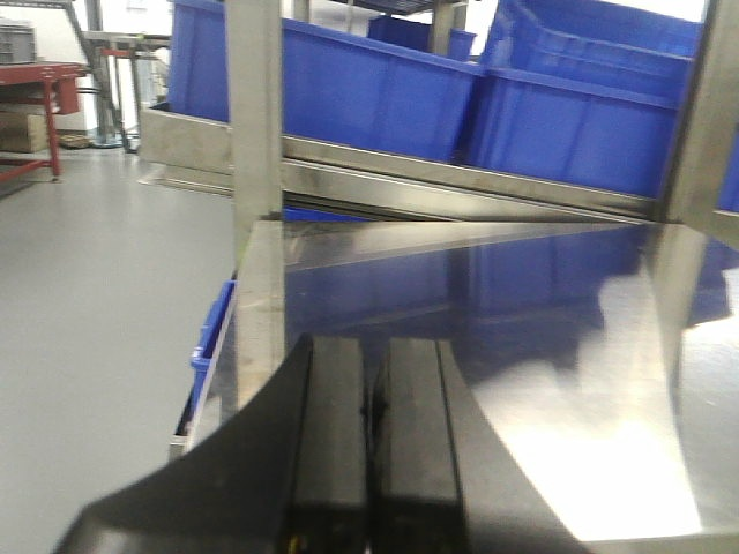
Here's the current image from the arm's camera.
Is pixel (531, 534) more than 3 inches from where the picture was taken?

no

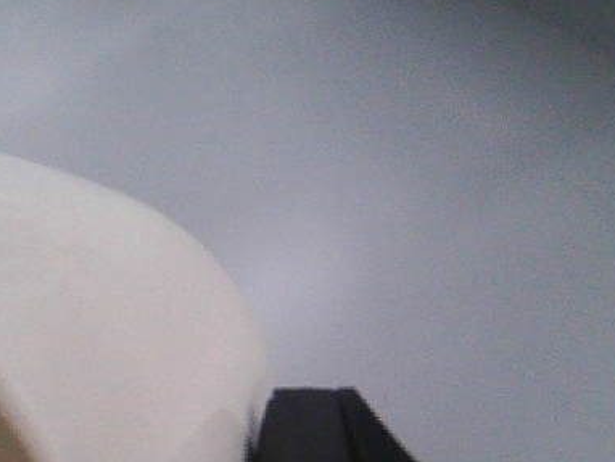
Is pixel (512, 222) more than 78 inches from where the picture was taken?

no

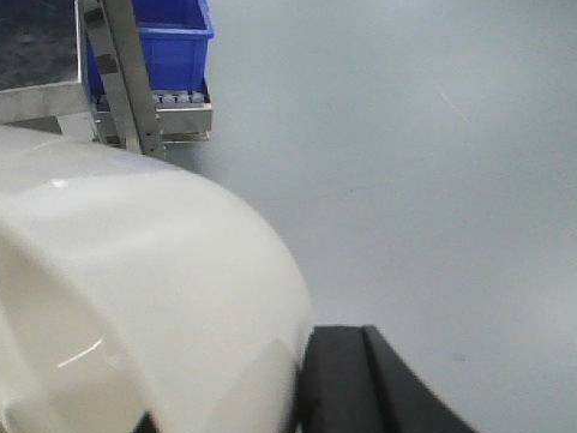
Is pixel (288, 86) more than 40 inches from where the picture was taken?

yes

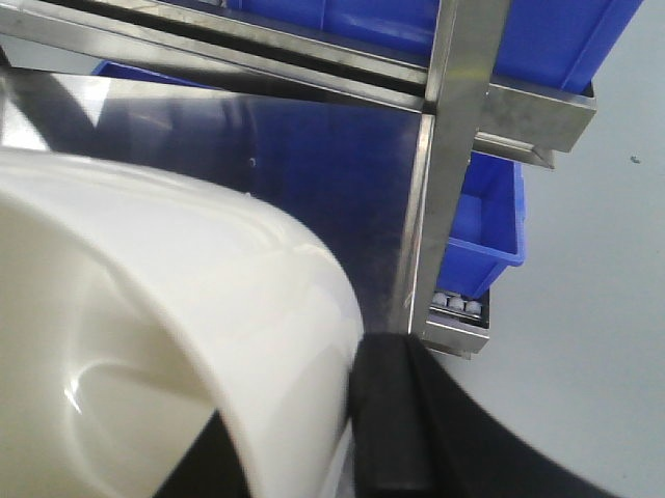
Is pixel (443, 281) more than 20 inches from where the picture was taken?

yes

